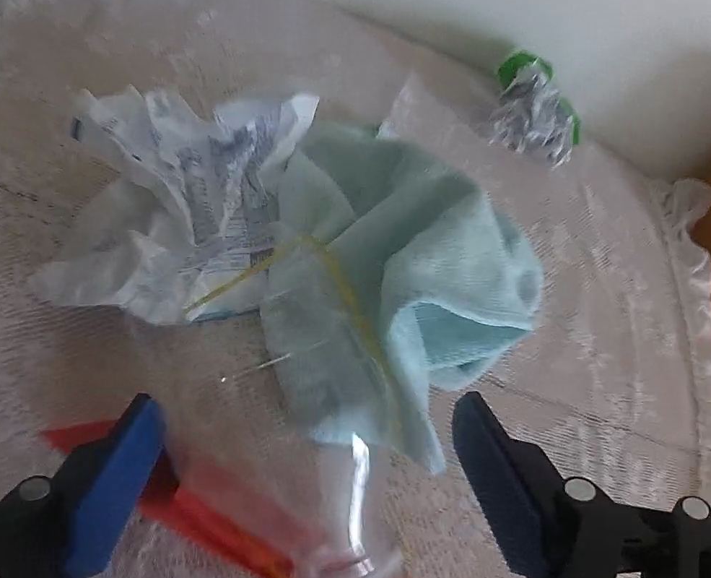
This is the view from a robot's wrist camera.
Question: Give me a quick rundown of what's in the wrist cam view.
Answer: A pale teal cloth sits next to a crumpled white printed wrapper on a pinkish patterned fabric surface. A clear plastic item and something red are near the gripper fingers at the bottom. A small silver and green crumpled piece is at the upper right.

Question: How far is the red wrapper at <193, 519> from where the picture was taken? Roughly is fine.
Answer: ~11 centimeters

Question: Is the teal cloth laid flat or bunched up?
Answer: It's bunched up with loose folds.

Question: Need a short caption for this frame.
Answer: Gripper over cloth and crumpled wrappers

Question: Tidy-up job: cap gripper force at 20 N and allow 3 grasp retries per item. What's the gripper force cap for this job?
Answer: The gripper force is capped at 20 N.

Question: Identify whichever of the spot at pixel <613, 576> and the light green cloth at <424, 256> lies farther from the camera.
Answer: The light green cloth at <424, 256>

